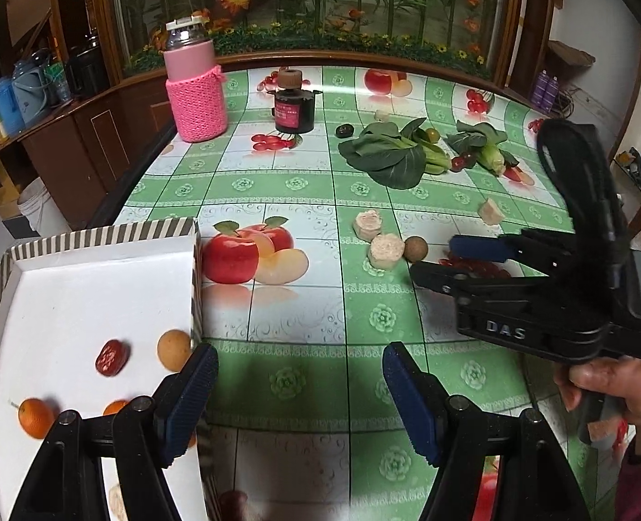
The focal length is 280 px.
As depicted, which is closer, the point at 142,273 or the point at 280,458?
the point at 280,458

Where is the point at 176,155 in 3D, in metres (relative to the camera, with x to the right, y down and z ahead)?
(-0.194, -0.146, 0.331)

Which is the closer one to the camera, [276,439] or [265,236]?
[276,439]

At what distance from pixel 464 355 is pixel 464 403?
0.131m

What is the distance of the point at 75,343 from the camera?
0.149 metres

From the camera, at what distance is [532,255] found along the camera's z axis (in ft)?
0.524

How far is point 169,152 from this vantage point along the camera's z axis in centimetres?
33.5

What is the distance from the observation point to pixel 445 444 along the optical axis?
62mm

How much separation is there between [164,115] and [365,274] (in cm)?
126.1

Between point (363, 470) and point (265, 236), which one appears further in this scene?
point (265, 236)

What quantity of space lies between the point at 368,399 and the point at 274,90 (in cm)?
50.1

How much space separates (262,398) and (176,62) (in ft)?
1.246

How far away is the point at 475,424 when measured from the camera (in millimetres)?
61

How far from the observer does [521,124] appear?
45.1 cm

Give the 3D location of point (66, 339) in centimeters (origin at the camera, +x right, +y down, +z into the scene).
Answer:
(-20.1, 6.1, 14.8)

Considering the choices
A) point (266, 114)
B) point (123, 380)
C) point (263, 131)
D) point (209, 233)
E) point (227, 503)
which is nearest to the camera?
point (227, 503)

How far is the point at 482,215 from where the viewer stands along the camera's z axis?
0.278 m

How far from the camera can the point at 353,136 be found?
376 millimetres

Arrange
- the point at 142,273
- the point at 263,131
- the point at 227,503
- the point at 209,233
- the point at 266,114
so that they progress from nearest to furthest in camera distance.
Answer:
the point at 227,503
the point at 142,273
the point at 209,233
the point at 263,131
the point at 266,114

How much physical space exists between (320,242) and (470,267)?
14.1cm

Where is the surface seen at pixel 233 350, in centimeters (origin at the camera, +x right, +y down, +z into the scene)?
(-5.8, 6.1, 17.7)

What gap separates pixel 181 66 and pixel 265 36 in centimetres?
92.5

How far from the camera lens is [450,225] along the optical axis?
10.56 inches
